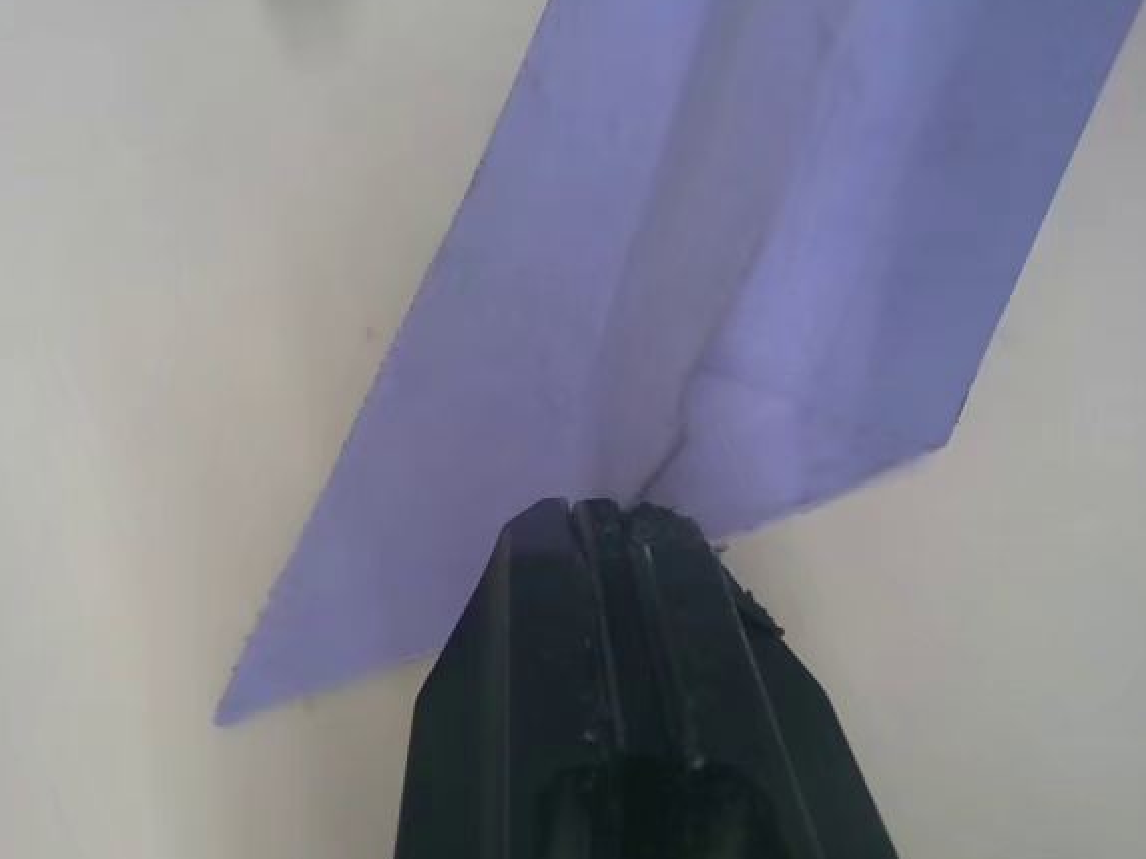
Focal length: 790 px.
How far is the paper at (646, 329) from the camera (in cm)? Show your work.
True size ≈ 7.2 cm
Edge pixels: (448, 236), (915, 456)
Size in the image = sqrt((915 - 448)^2 + (456 - 236)^2) = 516 px
Depth = focal length * true size / size in the image = 790 * 7.2 / 516 = 11.0 cm
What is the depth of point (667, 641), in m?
0.063
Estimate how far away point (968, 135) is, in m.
0.107
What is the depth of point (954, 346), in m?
0.102
